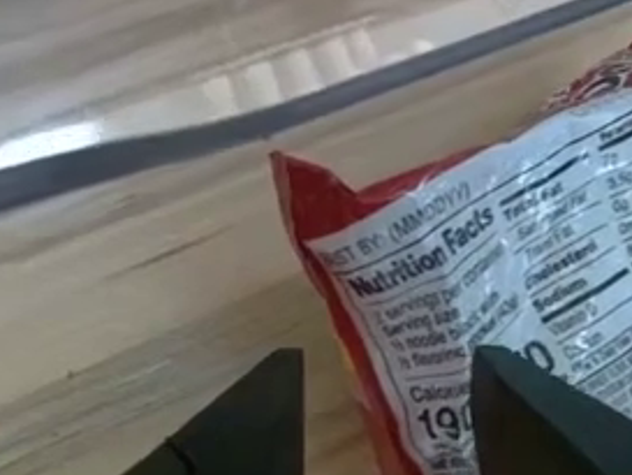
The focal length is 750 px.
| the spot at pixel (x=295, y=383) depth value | 3.5 in |
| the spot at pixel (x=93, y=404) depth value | 5.5 in |
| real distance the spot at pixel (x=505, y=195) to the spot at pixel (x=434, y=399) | 1.3 in |
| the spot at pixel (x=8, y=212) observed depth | 5.5 in |
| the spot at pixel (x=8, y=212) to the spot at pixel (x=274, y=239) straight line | 2.0 in |
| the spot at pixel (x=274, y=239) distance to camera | 6.2 in |
